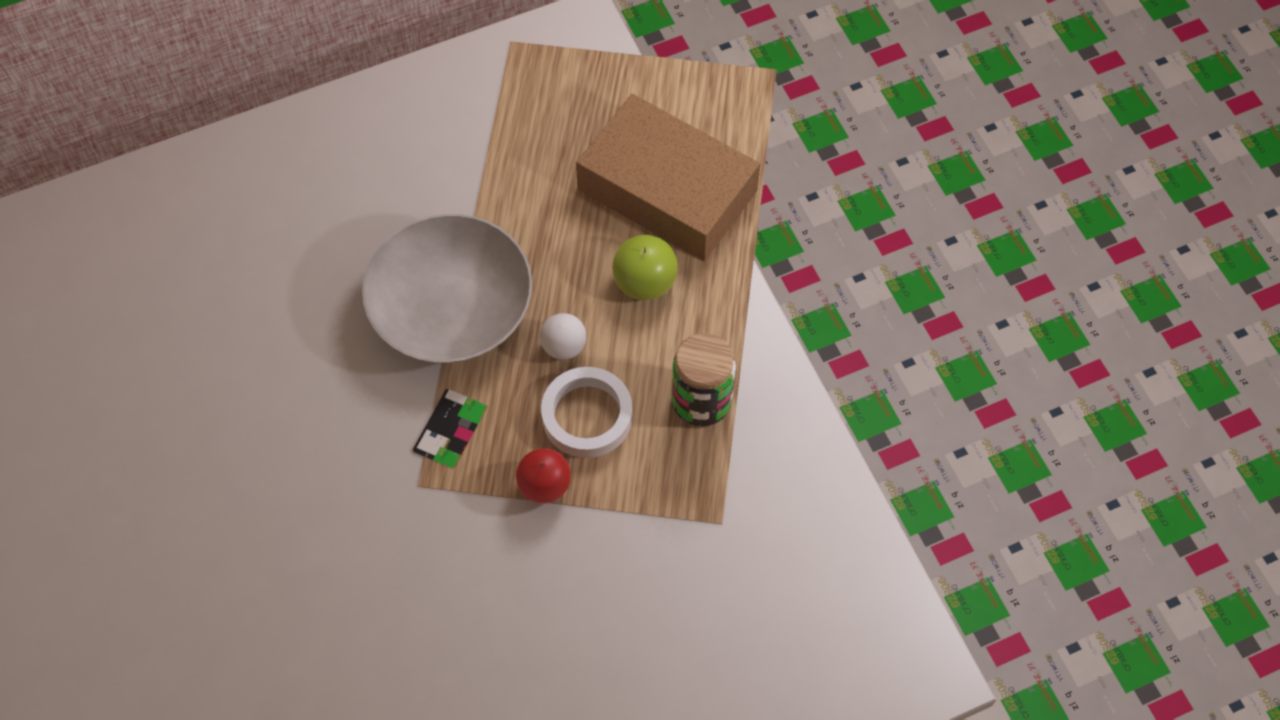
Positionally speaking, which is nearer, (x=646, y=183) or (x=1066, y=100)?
(x=646, y=183)

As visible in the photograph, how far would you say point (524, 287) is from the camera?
1.953 metres

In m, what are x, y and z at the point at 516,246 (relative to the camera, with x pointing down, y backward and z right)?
(-0.133, -1.961, -0.144)

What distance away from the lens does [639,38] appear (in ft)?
9.897

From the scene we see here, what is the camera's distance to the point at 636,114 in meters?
2.027

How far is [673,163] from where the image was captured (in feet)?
6.546

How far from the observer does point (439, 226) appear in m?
1.987

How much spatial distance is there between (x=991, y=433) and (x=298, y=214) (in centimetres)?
119.4

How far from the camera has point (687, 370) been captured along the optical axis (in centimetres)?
181.9

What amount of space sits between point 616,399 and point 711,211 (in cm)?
25.0

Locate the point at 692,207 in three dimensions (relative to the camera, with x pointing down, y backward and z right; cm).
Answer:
(-17.9, -196.8, 6.2)

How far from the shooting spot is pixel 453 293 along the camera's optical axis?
1.983 m

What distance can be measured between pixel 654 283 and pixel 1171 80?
57.08 inches

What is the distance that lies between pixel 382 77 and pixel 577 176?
0.306 metres

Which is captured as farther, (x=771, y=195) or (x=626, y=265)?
(x=771, y=195)

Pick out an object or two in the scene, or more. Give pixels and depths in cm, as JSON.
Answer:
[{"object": "bowl", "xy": [447, 288], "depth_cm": 198.6}]

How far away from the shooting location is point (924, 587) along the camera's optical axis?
5.984ft

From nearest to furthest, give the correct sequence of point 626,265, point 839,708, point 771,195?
point 839,708
point 626,265
point 771,195
